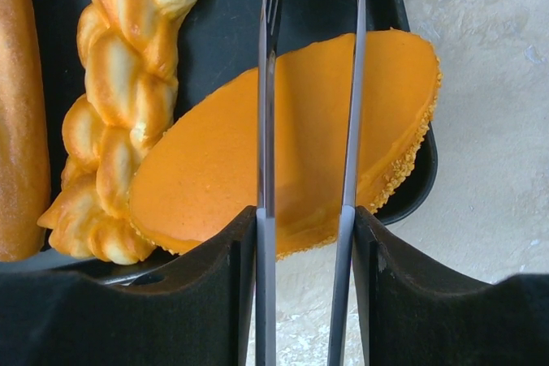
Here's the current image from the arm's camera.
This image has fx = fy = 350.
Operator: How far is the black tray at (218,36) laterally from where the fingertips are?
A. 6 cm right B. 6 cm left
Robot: B. 6 cm left
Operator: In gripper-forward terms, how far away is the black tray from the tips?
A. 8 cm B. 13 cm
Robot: B. 13 cm
